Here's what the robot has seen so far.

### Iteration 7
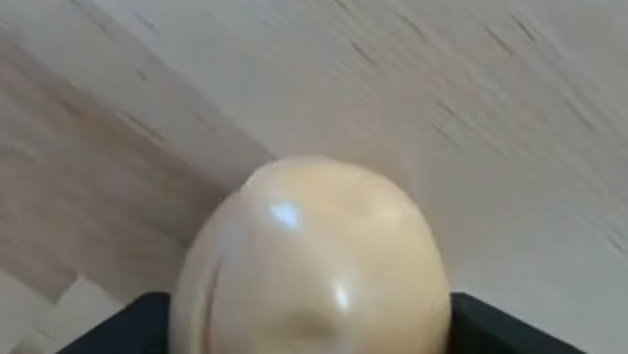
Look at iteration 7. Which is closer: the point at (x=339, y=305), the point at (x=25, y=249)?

the point at (x=339, y=305)

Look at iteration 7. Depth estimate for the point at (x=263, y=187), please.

3.8 in


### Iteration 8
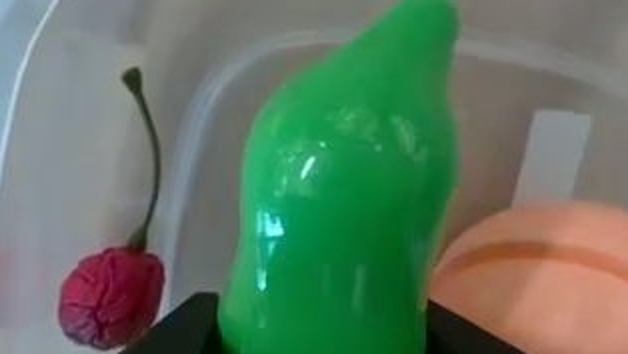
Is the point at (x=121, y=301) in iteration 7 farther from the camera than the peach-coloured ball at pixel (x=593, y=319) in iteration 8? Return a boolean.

true

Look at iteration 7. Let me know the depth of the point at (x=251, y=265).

3.6 in

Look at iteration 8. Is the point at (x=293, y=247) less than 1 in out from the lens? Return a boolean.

false

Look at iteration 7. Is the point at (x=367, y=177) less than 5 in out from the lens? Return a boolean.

true

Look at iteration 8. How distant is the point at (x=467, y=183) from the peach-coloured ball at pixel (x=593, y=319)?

1.6 in

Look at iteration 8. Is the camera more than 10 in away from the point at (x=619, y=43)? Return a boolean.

false

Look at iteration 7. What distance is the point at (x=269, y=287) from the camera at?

3.6 in

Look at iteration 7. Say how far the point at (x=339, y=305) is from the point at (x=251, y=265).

0.5 in

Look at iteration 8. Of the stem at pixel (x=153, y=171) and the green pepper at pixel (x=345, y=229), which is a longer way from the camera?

the stem

